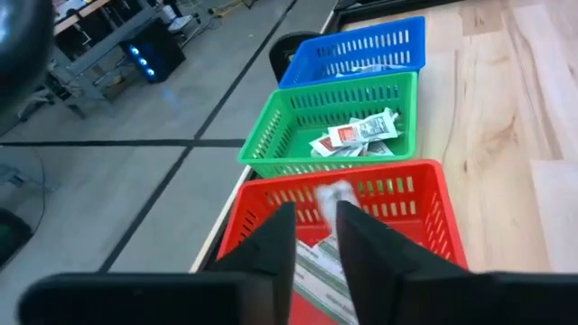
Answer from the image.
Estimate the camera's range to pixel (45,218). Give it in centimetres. 214.2cm.
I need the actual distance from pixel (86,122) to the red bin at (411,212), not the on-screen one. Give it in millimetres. ~3821mm
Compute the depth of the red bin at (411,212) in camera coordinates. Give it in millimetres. Maybe 225mm.
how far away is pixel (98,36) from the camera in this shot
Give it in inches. About 125.9in.
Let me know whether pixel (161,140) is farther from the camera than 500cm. no
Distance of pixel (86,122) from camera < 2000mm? no
